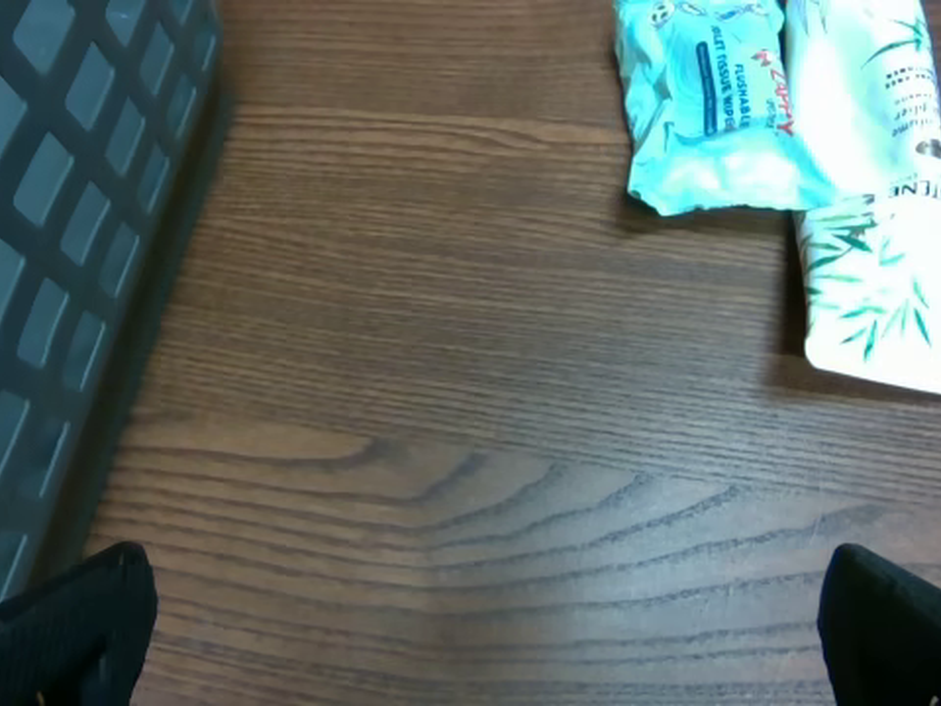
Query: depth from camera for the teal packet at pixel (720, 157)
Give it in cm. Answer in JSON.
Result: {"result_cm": 24.4}
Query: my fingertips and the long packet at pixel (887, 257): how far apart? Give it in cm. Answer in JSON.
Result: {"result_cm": 20.6}
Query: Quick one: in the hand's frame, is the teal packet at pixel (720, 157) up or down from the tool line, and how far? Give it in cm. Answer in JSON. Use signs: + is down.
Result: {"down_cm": -3.3}
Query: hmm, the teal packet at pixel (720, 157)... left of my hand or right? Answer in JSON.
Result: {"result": "right"}
